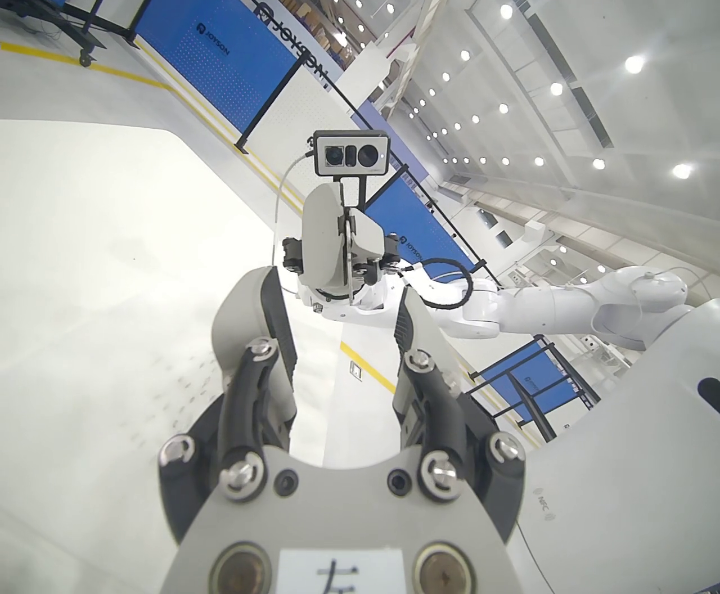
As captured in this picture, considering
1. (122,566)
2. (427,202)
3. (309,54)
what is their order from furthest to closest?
(427,202) > (309,54) > (122,566)

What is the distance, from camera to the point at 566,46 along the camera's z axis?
3.16 metres

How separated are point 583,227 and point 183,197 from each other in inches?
263.64

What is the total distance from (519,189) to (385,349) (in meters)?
5.91

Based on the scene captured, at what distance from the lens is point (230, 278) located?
0.45 metres

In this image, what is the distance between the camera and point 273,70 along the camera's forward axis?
2.47 metres

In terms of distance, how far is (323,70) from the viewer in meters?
2.47

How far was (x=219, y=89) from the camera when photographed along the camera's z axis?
2557 mm

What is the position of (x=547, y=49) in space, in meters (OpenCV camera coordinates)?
(2.812, -3.562, 3.472)

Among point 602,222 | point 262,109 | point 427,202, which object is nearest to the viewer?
point 262,109

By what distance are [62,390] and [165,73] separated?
3.65m

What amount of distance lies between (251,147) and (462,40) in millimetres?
4487

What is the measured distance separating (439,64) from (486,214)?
334.2cm

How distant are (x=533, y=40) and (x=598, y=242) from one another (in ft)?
11.39

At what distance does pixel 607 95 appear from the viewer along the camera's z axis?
319.8 centimetres

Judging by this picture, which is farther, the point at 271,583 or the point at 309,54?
the point at 309,54

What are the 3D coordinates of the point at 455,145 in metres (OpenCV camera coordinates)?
(2.626, -3.789, 6.555)

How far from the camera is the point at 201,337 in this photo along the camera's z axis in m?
0.34

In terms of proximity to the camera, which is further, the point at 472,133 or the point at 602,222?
the point at 472,133

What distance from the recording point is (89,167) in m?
0.35

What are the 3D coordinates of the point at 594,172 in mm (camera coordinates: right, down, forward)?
(4265, -2186, 4399)

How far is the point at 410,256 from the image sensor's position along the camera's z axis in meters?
3.35

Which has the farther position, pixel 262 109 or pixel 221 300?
pixel 262 109
